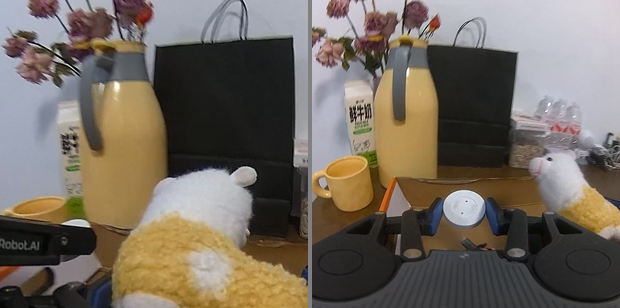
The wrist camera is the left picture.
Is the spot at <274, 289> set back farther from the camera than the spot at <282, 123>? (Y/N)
N.

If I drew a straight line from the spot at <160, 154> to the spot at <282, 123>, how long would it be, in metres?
0.191 meters.

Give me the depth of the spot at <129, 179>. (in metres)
0.417 meters.

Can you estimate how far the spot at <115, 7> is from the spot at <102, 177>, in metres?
0.281 meters.

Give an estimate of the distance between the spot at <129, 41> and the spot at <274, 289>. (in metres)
0.401 meters.

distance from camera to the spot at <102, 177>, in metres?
0.418 meters.

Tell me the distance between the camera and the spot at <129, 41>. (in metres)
0.419 meters.

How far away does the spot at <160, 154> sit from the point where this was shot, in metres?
0.444 meters.

